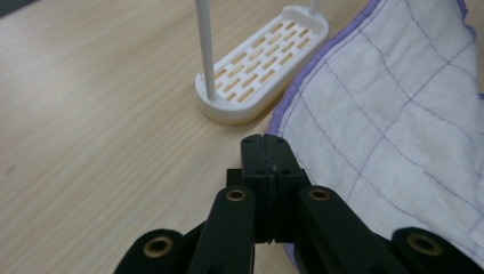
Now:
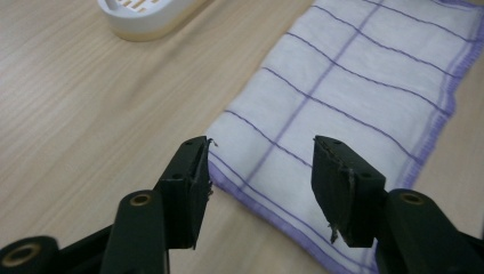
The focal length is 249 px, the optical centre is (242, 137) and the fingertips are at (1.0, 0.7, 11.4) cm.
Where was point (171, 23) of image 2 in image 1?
[257, 112]
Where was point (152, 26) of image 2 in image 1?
[243, 116]
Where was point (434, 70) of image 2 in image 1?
out of view
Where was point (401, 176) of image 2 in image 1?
out of view
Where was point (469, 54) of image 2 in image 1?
out of view
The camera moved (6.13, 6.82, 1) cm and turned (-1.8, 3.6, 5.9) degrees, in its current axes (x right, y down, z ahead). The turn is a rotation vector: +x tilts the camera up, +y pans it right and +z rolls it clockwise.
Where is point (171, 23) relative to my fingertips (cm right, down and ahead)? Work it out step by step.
Same point in image 1: (257, 112)
Lens distortion: small
With the camera's turn undone = (257, 112) rotated by (1.8, -3.6, -5.9) degrees = (238, 104)
Parallax in y = 104 − 23 = 81 px
Pixels from centre = 104 − 137 = -33 px
Depth = (focal length × move down − pixels from centre × move ahead) ÷ parallax = (249 × 6.82 − (-33) × 1) ÷ 81 = (1698.18 − (-33)) ÷ 81 = 1731.18 ÷ 81 = 21.4 cm
Right of the camera = (x − centre x) × depth ÷ focal length = (171 − 242) × 21.4 ÷ 249 = -6.1 cm
Down from the camera = (y − centre y) × depth ÷ focal length = (23 − 137) × 21.4 ÷ 249 = -9.8 cm
Offset = (right, down, depth) − fingertips = (-6.1, -9.8, 21.4) − (1.0, 0.7, 11.4) = (-7.1, -10.5, 10.0) cm
Between the fingers? no
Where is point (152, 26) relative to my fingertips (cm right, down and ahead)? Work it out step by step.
Same point in image 1: (243, 116)
Lens distortion: small
With the camera's turn undone = (243, 116) rotated by (1.8, -3.6, -5.9) degrees = (225, 109)
Parallax in y = 109 − 26 = 83 px
Pixels from centre = 109 − 137 = -28 px
Depth = (focal length × move down − pixels from centre × move ahead) ÷ parallax = (249 × 6.82 − (-28) × 1) ÷ 83 = (1698.18 − (-28)) ÷ 83 = 1726.18 ÷ 83 = 20.8 cm
Right of the camera = (x − centre x) × depth ÷ focal length = (152 − 242) × 20.8 ÷ 249 = -7.5 cm
Down from the camera = (y − centre y) × depth ÷ focal length = (26 − 137) × 20.8 ÷ 249 = -9.3 cm
Offset = (right, down, depth) − fingertips = (-7.5, -9.3, 20.8) − (1.0, 0.7, 11.4) = (-8.5, -10.0, 9.4) cm
Between the fingers? no
